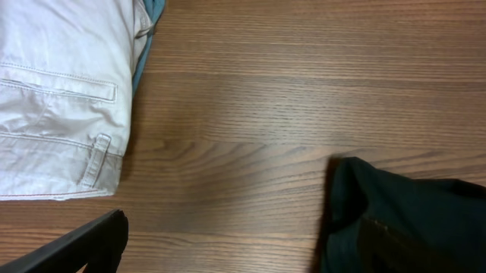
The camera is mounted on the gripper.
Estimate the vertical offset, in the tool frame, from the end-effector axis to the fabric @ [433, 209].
16.0 centimeters down
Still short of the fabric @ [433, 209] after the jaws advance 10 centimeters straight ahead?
Yes
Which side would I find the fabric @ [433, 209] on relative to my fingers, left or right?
Right
